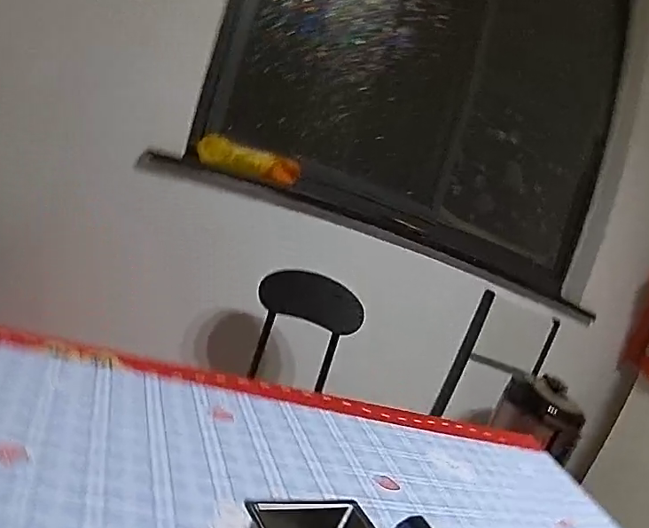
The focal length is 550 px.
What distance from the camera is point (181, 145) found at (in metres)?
1.230

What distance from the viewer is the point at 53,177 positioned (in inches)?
44.67

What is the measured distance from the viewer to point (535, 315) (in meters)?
1.731

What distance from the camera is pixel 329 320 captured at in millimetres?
1236

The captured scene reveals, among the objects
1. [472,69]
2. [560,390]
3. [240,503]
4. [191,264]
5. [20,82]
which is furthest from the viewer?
[472,69]

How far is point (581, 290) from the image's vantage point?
1.826m

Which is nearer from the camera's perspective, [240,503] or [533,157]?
[240,503]

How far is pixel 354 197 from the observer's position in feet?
4.919

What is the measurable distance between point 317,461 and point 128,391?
0.649ft

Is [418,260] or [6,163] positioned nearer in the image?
[6,163]

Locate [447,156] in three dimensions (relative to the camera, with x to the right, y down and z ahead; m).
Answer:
(0.382, -0.330, 1.620)

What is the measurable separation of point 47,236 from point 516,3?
1.581m

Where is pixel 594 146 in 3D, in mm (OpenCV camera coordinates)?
(1025, -468, 1837)

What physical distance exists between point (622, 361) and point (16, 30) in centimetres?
228.4

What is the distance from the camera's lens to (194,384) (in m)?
0.562

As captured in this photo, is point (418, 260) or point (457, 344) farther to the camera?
point (457, 344)

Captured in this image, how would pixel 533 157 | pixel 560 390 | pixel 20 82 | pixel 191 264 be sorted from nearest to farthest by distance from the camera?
pixel 20 82 < pixel 191 264 < pixel 560 390 < pixel 533 157

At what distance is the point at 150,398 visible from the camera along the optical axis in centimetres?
49.6

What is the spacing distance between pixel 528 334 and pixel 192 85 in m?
1.274

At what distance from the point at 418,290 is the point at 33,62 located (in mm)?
1155

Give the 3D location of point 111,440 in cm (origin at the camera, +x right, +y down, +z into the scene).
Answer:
(-17.1, 14.2, 40.2)

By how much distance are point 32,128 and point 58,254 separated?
1.015 ft

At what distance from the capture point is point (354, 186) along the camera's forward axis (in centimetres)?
152.7
